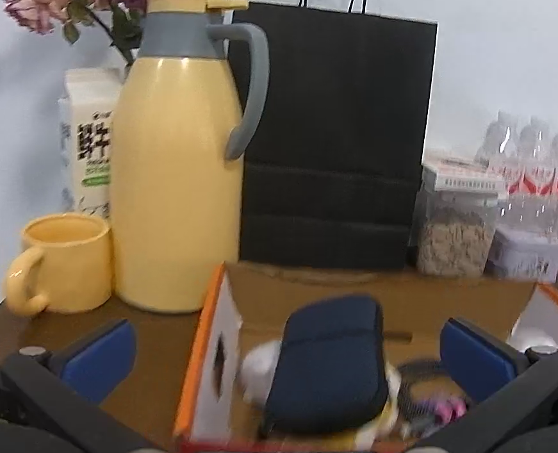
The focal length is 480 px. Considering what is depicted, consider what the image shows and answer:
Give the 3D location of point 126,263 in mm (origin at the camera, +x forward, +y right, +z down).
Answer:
(470, -155, 38)

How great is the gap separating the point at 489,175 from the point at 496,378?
513 millimetres

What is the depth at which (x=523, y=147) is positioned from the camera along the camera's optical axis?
2.216 ft

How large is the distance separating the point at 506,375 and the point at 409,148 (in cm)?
50.6

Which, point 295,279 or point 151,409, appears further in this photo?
point 295,279

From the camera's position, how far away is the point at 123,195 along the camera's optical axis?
0.451 metres

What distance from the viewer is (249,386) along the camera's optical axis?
1.123ft

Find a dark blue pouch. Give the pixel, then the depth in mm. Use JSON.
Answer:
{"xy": [329, 368], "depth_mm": 275}

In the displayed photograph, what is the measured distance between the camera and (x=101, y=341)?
0.389 feet

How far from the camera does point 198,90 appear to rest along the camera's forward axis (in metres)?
0.427

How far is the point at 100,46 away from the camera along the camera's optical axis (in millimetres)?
641

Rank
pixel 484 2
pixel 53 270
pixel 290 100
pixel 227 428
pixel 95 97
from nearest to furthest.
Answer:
pixel 227 428 → pixel 53 270 → pixel 95 97 → pixel 290 100 → pixel 484 2

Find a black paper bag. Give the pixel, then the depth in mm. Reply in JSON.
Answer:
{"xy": [335, 134], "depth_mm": 577}

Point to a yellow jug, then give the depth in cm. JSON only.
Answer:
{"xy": [179, 174], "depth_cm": 43.7}

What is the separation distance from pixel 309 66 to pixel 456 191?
0.235m

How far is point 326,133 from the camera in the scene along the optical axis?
0.578 meters

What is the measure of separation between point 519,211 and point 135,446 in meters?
0.723

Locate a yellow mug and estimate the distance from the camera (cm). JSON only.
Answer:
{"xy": [61, 262], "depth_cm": 43.0}

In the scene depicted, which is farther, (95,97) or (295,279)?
(95,97)

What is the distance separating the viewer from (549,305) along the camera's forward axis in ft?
1.366

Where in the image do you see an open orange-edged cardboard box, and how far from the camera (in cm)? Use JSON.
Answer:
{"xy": [207, 340], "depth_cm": 32.0}

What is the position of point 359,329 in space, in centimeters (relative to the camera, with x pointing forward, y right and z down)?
(30.9, 5.3, 6.8)
